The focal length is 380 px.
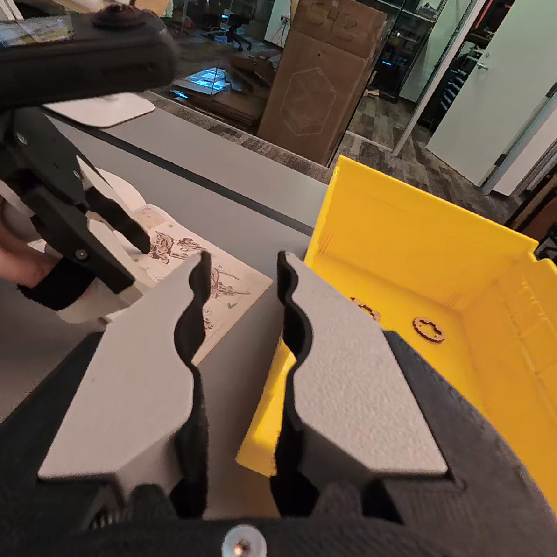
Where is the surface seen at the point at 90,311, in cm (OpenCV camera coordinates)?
(-11.7, 2.0, 22.3)

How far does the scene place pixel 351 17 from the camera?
2.353 m

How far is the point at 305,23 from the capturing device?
7.881 ft

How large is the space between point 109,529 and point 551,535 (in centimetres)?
6.4

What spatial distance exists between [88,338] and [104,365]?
0.040 ft

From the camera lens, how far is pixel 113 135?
1.545 ft

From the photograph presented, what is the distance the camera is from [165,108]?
8.660ft

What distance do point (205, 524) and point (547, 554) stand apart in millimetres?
49

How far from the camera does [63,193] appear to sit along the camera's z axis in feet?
0.582

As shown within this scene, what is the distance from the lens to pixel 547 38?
3.425 meters

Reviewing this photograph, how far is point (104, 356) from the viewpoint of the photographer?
84mm

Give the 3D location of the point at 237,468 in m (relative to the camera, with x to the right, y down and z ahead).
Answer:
(-0.025, 0.110, 0.214)

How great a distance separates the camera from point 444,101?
16.119 ft

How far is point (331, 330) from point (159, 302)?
4.7cm

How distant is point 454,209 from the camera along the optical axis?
1.271ft

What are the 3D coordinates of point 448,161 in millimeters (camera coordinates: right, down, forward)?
(1789, -1250, 4216)

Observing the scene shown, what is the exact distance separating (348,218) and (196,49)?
4.891 m
